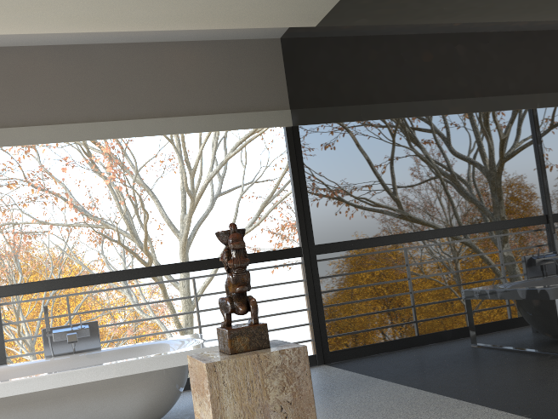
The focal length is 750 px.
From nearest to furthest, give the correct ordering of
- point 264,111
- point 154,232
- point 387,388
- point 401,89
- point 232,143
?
point 401,89, point 387,388, point 264,111, point 154,232, point 232,143

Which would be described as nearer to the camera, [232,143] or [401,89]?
[401,89]

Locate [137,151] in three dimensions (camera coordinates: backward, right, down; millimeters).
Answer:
(-8567, -1570, -647)

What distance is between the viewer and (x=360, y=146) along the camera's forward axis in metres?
5.43

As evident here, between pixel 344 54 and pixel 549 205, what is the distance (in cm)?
256

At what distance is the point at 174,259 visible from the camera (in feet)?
27.1

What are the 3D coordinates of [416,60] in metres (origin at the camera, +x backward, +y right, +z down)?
(-4.46, 0.82, -0.89)

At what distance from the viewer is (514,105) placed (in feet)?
11.6

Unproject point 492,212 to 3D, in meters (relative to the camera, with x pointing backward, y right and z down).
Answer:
(-3.82, 1.10, 0.01)

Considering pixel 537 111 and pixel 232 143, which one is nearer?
pixel 537 111

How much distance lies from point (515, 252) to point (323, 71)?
278 centimetres

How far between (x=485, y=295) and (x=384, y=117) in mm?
1520

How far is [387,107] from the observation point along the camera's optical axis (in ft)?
16.1

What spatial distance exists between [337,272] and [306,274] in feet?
2.19

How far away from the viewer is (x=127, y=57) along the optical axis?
658cm

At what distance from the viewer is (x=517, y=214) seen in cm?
361

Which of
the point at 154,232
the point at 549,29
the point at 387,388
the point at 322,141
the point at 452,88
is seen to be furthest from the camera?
the point at 154,232

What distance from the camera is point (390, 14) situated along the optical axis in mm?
4728

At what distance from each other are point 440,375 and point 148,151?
4948 mm

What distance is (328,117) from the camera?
5.98 m

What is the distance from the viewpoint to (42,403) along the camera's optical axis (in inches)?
179

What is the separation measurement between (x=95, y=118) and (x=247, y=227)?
14.2m

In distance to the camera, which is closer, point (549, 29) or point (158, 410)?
point (549, 29)
